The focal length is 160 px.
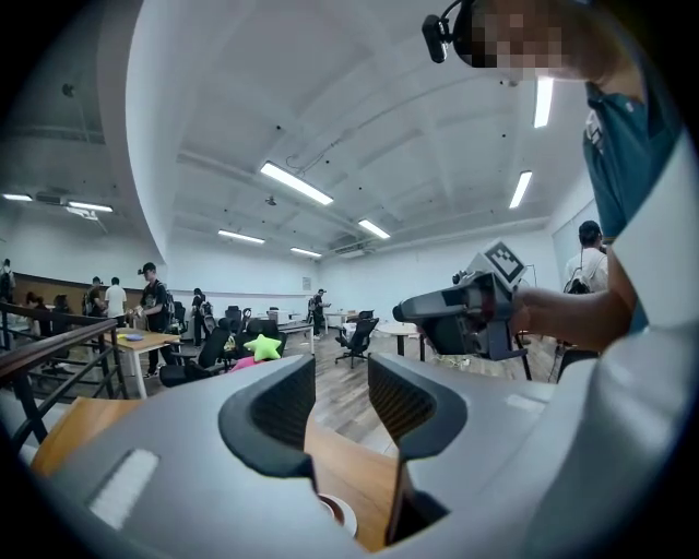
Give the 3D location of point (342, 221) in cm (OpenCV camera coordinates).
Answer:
(-13.3, -164.6, 463.6)

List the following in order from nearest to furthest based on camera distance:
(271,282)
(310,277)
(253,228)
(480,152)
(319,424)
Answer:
(319,424)
(480,152)
(253,228)
(271,282)
(310,277)

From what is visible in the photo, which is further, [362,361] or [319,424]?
[362,361]

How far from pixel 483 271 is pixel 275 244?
20.610 feet

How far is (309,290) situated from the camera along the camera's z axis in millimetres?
7082

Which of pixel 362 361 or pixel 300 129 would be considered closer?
pixel 300 129

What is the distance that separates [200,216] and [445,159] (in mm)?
5863

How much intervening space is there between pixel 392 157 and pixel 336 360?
13.724 ft

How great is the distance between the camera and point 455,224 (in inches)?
167.48

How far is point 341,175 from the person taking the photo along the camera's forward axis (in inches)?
124.32

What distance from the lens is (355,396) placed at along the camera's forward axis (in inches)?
73.47

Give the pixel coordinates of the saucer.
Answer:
[338, 510]

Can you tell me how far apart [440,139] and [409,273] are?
3.774m

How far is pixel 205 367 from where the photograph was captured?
4.404ft

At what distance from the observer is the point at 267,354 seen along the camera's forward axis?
1.347 m

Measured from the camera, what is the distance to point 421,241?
470.1cm

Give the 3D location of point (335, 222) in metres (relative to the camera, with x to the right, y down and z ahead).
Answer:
(-0.321, -1.598, 4.591)

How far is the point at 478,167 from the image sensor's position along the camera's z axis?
2.648 metres
